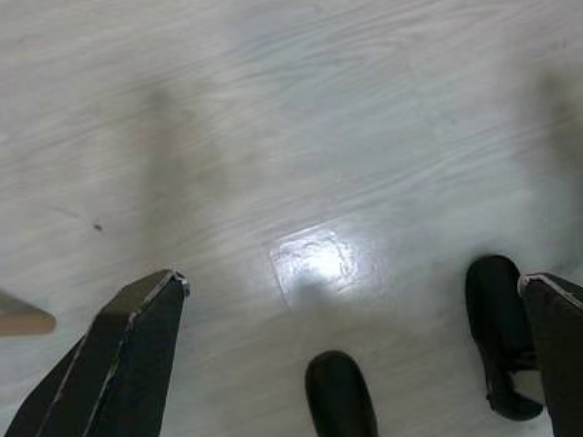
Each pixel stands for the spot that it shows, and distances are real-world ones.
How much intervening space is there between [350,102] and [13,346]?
18.62 inches

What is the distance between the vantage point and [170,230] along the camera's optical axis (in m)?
0.661

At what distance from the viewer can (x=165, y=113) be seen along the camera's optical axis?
65.7cm

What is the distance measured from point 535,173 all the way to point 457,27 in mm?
191

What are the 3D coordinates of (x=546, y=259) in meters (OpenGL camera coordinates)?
(0.298, -0.047, -0.665)

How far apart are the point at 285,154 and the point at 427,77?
0.613 ft

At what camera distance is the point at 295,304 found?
0.664 metres

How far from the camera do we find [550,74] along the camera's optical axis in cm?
66.4

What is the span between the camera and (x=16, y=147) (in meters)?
0.660

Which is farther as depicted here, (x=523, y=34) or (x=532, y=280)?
(x=523, y=34)

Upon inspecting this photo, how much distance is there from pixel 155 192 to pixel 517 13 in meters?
0.466

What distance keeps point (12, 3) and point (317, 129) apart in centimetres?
36.0

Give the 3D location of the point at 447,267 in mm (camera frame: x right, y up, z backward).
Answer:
(181, -57, -664)

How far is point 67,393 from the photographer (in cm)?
7.4

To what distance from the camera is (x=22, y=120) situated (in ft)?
2.157

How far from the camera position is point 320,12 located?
65.5cm

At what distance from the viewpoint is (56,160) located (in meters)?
0.661

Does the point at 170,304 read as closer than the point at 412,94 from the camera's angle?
Yes

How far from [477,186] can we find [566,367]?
602mm

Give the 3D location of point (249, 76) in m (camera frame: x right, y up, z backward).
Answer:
(-0.047, 0.160, -0.656)

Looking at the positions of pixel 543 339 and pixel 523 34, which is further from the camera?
pixel 523 34
